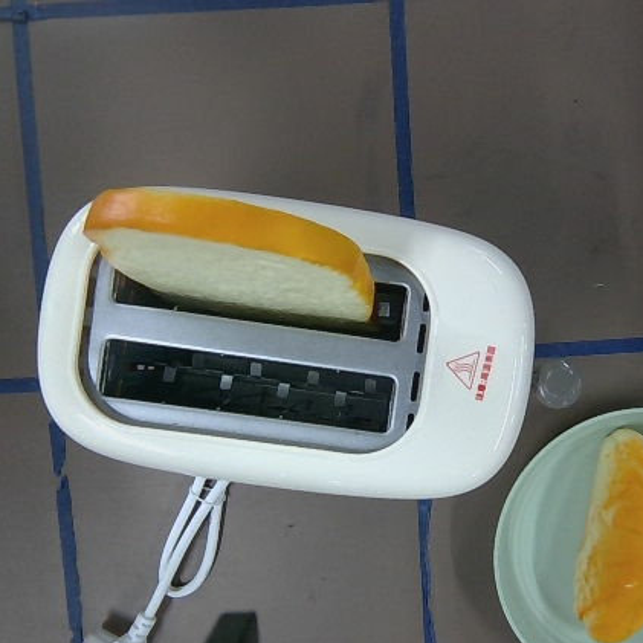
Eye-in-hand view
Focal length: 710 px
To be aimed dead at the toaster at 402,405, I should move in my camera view up.
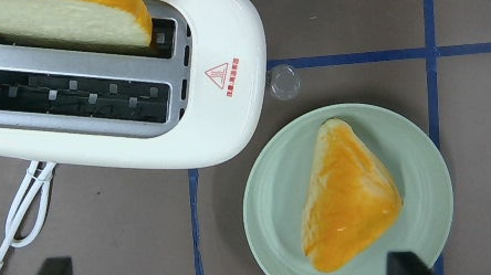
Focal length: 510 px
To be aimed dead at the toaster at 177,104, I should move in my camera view up.
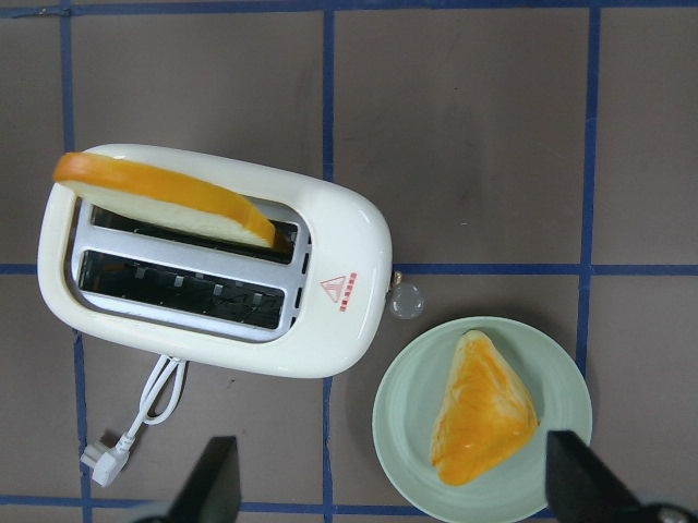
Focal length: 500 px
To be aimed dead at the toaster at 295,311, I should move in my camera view up.
